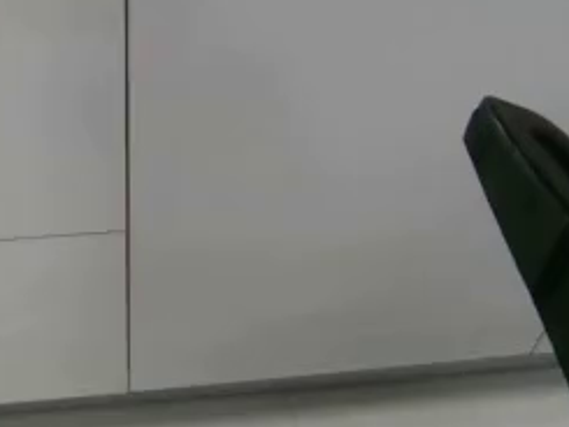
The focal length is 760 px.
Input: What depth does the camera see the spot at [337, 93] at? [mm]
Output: 517
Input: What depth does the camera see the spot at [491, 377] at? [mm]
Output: 894
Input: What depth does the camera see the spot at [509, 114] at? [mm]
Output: 133
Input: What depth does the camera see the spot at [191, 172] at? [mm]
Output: 530
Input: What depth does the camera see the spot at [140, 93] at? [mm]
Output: 473
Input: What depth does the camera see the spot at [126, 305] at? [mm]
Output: 611
